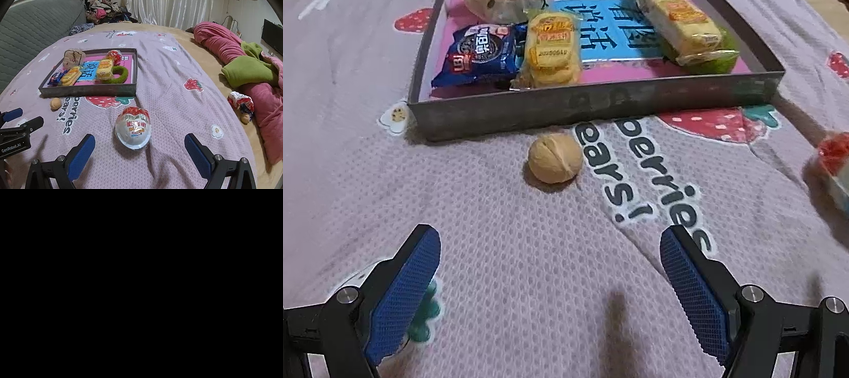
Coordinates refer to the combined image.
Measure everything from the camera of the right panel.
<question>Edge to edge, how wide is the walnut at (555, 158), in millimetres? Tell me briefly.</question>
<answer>Around 34 millimetres across.</answer>
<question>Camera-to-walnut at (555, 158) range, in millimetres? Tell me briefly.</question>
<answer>182 millimetres from the camera.</answer>
